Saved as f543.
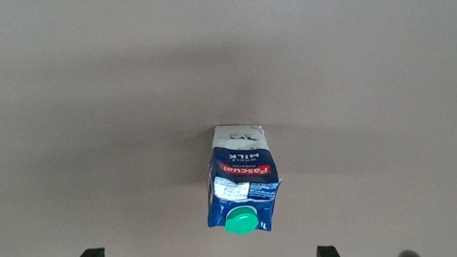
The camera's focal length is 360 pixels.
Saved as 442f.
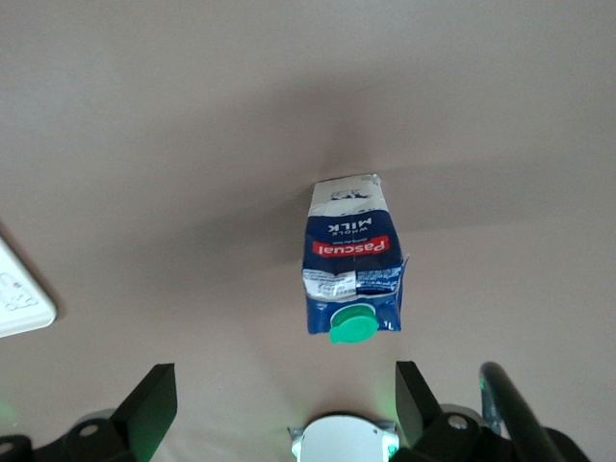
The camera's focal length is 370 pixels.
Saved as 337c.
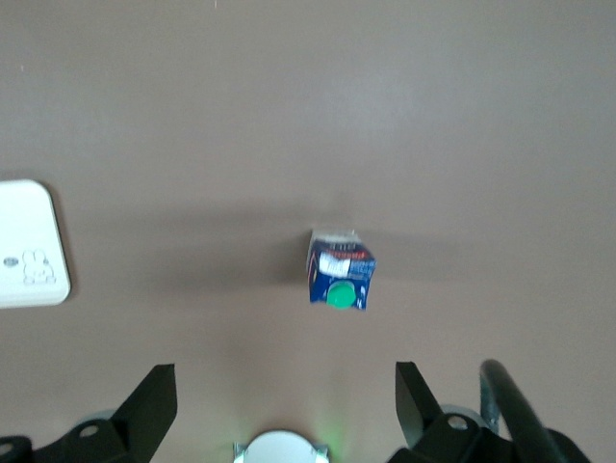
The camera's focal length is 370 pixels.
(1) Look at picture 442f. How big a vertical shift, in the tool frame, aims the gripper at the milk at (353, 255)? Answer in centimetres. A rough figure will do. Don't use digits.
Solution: Up three centimetres
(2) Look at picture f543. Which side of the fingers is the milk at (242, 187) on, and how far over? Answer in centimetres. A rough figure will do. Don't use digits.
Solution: Right two centimetres
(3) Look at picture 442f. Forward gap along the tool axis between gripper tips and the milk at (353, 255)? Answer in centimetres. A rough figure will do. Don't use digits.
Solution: Eleven centimetres
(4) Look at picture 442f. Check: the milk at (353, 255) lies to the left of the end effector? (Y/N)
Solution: N
